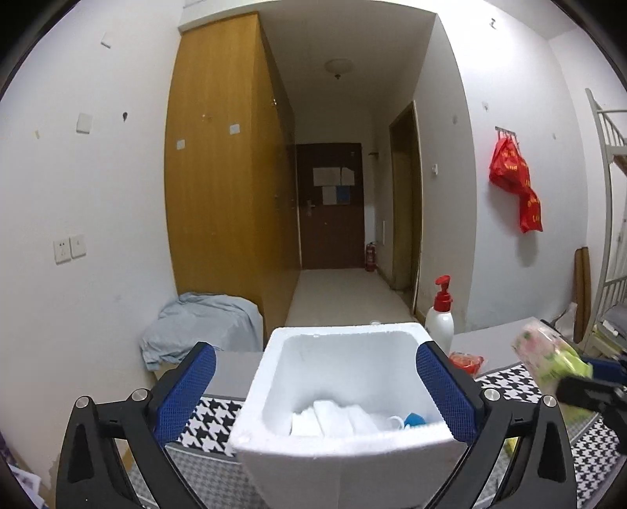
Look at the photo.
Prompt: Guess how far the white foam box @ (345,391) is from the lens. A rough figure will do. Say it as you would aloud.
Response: One foot

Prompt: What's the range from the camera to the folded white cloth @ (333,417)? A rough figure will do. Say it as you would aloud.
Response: One foot

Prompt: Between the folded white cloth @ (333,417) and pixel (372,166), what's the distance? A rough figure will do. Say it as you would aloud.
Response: Thirteen feet

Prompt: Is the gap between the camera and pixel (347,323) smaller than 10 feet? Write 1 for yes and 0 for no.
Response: 1

